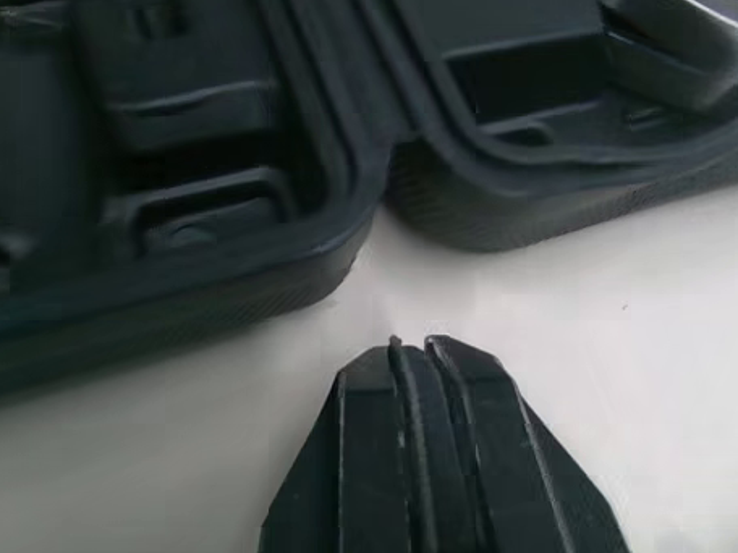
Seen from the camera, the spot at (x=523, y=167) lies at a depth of 10.0 centimeters.
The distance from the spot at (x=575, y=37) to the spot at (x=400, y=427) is 8.6 centimeters.
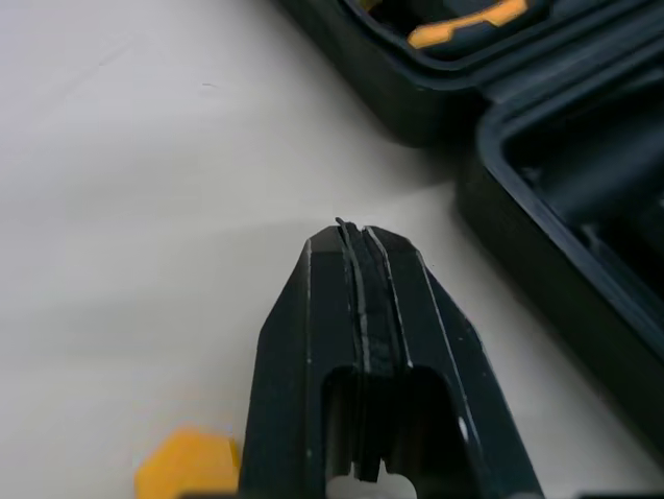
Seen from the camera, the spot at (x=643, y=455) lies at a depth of 9.2 centimeters.
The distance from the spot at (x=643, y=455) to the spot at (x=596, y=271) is 4.5 centimeters.
